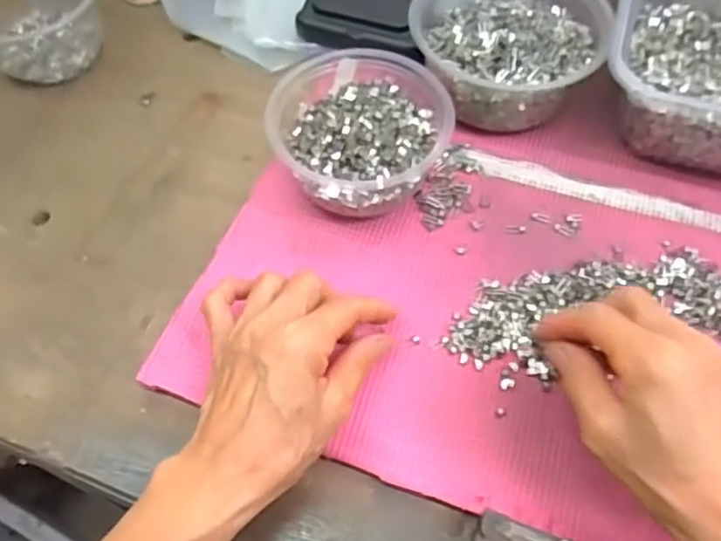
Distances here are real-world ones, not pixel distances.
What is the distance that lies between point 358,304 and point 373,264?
7.1 cm

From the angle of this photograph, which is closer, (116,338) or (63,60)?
(116,338)

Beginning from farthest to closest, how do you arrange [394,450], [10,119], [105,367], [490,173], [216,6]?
[216,6] → [10,119] → [490,173] → [105,367] → [394,450]

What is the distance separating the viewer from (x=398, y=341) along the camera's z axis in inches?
15.09

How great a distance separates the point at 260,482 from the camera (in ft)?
0.98

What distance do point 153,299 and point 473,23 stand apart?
0.29 m

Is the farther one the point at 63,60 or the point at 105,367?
the point at 63,60

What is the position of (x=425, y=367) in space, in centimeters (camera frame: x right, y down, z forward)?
(3.8, 5.7, 37.5)

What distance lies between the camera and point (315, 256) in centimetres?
41.3

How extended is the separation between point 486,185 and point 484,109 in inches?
2.05

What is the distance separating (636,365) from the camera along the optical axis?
27.1cm

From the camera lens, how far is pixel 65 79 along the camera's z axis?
51.3 centimetres

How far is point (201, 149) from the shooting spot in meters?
0.48

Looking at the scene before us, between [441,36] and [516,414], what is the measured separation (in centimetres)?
27.0

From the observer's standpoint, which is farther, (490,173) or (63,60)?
(63,60)

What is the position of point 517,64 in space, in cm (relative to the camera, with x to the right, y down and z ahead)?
(10.8, -14.2, 43.7)

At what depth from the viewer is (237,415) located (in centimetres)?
30.5

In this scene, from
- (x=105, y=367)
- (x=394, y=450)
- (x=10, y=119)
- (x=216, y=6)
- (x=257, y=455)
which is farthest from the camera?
(x=216, y=6)

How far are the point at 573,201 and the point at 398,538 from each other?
24.7cm

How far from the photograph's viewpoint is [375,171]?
401mm

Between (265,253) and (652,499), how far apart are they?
258 millimetres

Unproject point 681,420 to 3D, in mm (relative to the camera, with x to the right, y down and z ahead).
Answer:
(131, 61, 259)

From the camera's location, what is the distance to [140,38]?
541mm
